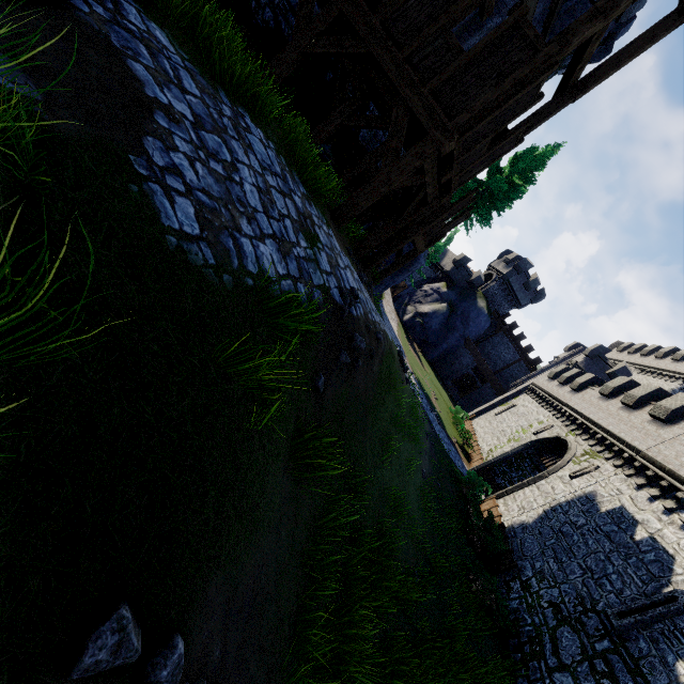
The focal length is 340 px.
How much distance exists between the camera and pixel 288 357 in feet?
11.7

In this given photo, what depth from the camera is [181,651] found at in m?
1.82

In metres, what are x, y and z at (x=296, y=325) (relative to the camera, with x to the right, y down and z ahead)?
(-0.45, -0.17, 3.41)

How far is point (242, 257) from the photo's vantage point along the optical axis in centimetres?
310

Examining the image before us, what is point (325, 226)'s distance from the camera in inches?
241

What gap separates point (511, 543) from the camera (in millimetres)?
16250

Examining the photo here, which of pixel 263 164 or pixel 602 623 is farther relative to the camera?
pixel 602 623

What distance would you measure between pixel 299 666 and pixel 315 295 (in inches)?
160

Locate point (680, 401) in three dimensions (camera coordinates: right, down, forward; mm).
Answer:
(16938, 2970, 17125)

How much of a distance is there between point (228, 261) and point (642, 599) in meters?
15.7

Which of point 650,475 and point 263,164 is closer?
point 263,164

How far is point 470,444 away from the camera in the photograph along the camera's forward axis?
27.7m

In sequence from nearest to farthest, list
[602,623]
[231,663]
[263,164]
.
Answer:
[231,663], [263,164], [602,623]

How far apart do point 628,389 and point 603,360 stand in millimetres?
19384

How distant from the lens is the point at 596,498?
15797 mm

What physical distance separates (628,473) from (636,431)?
10.6 feet

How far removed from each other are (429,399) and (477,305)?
2256 centimetres

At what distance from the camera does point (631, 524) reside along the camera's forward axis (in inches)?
531

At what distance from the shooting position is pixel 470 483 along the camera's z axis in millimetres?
19203

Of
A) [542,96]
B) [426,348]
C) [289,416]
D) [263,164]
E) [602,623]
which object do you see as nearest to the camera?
[289,416]

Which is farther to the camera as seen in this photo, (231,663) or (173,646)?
(231,663)

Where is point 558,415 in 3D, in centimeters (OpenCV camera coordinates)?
(1623, 549, 2564)

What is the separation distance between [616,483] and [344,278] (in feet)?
59.2
